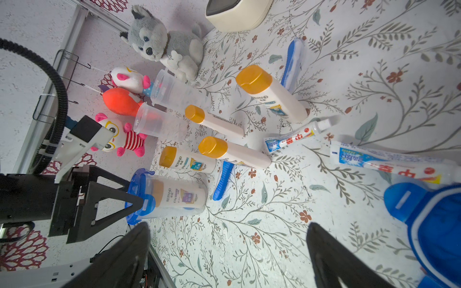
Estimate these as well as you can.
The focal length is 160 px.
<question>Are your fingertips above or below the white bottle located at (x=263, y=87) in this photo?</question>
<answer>Below</answer>
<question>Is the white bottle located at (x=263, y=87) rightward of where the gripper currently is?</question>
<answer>Yes</answer>
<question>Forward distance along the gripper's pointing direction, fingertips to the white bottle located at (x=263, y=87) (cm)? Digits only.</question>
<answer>12.1</answer>
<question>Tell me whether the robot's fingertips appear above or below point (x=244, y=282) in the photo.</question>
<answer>Above</answer>
